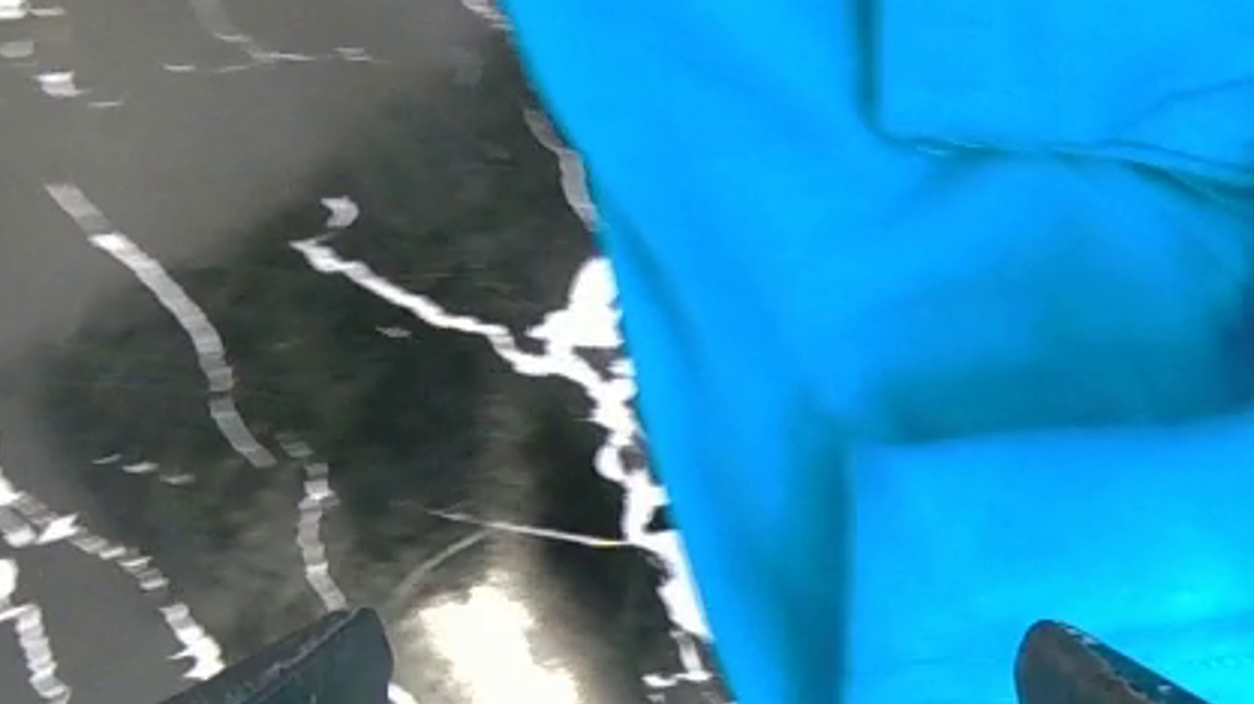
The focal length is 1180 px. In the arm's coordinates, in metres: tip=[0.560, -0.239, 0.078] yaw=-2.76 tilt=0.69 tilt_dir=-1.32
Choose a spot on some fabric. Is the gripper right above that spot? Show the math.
Fabric: pixel (1138, 172)
Where the gripper would land: (671, 553)
Gap right in the picture ≈ 0.074 m
Gap up in the picture ≈ 0.065 m
Picture right, in the arm's axes = (cos(yaw), sin(yaw)) = (cos(-2.76), sin(-2.76)) = (-0.928, -0.372)
Picture up, in the arm's axes = (-sin(yaw), cos(yaw)) = (0.372, -0.928)
Move = gap right · picture right + gap up · picture up = 0.074 · (-0.928, -0.372) + 0.065 · (0.372, -0.928) = (-0.044, -0.088) m
Target = tip + move = (0.560, -0.239) + (-0.044, -0.088) = (0.516, -0.327) m
Length of the move = √((-0.044)² + (-0.088)²) = 0.098 m
Lined up (within 0.02 m)? 0.098 ≥ 0.02, so no
